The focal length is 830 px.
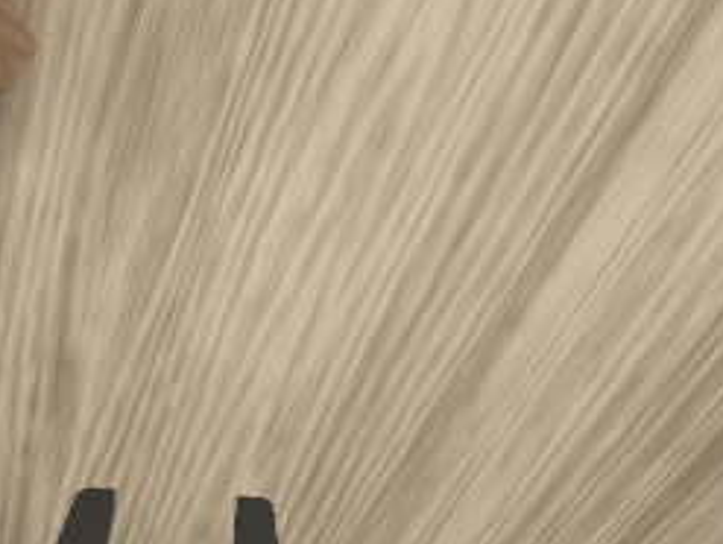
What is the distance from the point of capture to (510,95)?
25.9 cm

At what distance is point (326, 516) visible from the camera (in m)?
0.348

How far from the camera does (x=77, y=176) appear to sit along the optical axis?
0.840ft

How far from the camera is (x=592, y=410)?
0.330m

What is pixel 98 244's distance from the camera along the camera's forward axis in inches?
10.59

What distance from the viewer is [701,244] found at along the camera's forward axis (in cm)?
29.4

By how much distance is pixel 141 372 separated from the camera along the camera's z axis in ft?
0.980

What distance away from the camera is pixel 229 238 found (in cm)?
27.4
